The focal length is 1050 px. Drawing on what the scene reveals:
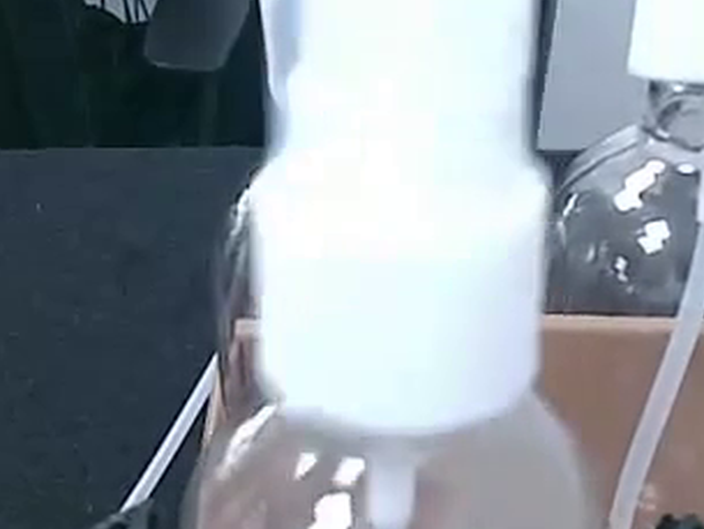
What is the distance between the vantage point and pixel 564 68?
196.0cm

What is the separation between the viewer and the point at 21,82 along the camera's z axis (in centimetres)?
66.0

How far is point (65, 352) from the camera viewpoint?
0.233 metres

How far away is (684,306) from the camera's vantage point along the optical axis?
0.450 ft

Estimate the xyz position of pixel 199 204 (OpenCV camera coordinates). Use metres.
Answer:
(-0.041, -0.016, 0.282)

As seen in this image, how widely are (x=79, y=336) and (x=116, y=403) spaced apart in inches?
1.00

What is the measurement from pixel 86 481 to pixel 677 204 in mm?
125

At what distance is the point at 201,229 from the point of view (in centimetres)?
27.3

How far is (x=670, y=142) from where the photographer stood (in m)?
0.138

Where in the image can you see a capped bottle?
(388,511)

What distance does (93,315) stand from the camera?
0.800 feet

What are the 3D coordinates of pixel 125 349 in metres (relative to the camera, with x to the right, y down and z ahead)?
(-0.051, 0.019, 0.234)

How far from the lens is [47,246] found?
26.7cm
